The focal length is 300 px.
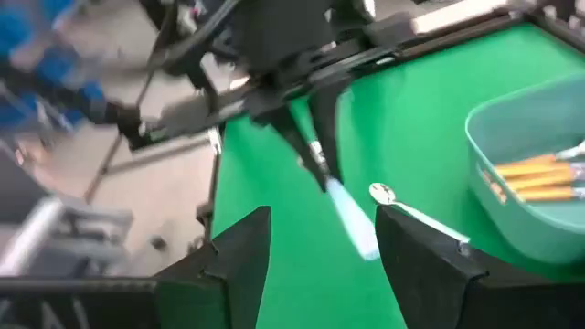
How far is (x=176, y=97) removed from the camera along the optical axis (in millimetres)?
2859

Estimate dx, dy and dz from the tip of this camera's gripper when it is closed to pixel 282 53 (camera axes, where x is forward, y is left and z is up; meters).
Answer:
(0.076, 0.018, 0.090)

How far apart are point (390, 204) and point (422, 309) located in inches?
15.45

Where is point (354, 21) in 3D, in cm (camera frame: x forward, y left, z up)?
(58.4, -11.7, 29.0)

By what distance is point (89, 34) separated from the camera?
13.325ft

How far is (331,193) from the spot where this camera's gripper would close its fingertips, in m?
0.096

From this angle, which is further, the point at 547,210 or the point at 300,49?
the point at 547,210

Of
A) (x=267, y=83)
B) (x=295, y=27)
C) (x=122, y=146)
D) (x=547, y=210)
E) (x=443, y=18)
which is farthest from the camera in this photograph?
(x=122, y=146)

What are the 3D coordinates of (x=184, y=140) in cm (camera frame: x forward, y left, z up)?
(238.2, 89.4, 22.0)

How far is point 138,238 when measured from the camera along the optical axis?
71.66 inches

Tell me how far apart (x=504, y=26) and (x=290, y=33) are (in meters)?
0.675

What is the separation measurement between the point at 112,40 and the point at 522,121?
505.1 centimetres

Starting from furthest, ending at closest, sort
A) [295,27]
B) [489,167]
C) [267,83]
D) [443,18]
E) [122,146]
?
[122,146] > [443,18] > [489,167] > [267,83] > [295,27]

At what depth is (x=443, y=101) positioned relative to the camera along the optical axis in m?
0.555

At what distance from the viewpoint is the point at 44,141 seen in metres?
3.115

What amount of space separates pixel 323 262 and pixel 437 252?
377 millimetres

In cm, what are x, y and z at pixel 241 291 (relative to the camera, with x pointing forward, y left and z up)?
(7.0, 1.3, -2.9)

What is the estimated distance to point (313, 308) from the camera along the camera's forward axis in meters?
0.390

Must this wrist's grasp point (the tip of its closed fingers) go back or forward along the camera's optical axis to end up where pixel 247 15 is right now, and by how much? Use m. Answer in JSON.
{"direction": "forward", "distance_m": 0.073}

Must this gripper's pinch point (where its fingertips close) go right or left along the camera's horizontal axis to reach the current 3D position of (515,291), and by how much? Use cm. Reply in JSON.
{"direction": "right", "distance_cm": 2.5}

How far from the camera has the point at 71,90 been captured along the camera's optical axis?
60.4 cm

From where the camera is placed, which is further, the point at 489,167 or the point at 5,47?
the point at 5,47

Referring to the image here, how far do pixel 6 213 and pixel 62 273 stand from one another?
12.28 inches

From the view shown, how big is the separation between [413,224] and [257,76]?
152 millimetres

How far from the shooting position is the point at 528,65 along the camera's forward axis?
0.547m

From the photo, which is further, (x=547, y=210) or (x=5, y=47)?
(x=5, y=47)

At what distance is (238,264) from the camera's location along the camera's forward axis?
6.5cm
